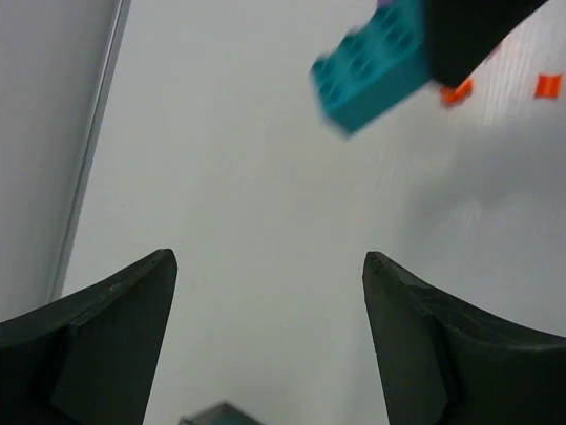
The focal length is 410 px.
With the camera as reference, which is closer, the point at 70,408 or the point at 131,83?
the point at 70,408

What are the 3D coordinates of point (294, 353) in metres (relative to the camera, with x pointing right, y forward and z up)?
(0.011, 0.394, -0.136)

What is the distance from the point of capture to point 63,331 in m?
0.079

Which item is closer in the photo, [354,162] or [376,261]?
[376,261]

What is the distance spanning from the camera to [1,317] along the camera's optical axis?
55.8 centimetres

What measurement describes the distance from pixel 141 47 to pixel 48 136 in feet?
0.581

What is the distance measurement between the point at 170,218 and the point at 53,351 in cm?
42.0

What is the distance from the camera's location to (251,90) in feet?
1.464

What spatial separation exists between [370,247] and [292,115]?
155mm

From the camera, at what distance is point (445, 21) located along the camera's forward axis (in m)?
0.130

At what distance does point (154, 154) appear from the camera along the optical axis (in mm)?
506

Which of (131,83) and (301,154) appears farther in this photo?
(131,83)

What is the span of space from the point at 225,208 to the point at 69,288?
0.910 feet

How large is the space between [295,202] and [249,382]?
0.620 ft

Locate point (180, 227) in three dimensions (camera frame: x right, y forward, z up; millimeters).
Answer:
(-120, 477, -17)

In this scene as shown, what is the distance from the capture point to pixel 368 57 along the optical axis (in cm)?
15.9

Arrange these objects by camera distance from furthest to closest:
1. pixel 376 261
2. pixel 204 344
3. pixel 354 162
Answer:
pixel 204 344 → pixel 354 162 → pixel 376 261

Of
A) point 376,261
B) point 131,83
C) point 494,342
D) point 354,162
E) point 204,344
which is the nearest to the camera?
point 494,342

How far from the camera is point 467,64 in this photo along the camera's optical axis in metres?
0.141

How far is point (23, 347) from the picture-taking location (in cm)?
6.6

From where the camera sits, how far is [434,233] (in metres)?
0.344

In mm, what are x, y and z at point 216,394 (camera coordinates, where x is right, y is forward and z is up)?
(-70, 432, -193)

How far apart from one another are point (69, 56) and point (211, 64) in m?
0.227
